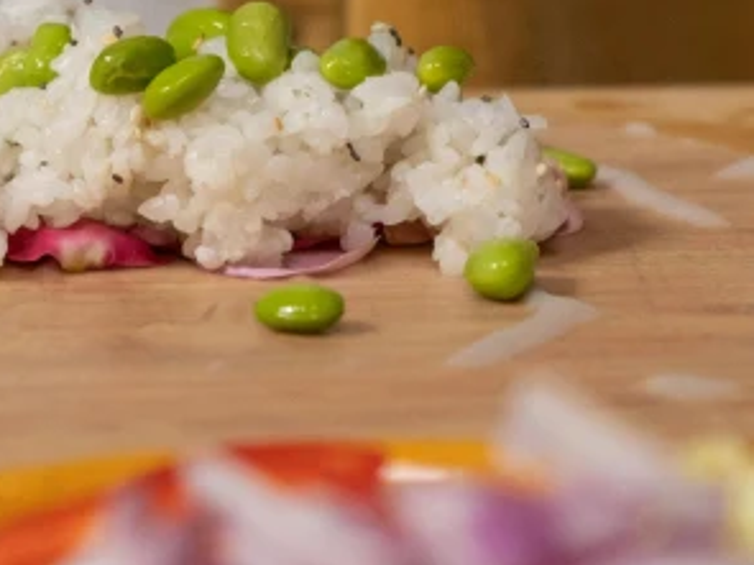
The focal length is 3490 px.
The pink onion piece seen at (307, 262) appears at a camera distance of 55.7 centimetres.
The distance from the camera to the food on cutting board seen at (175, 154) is 55.1 centimetres.
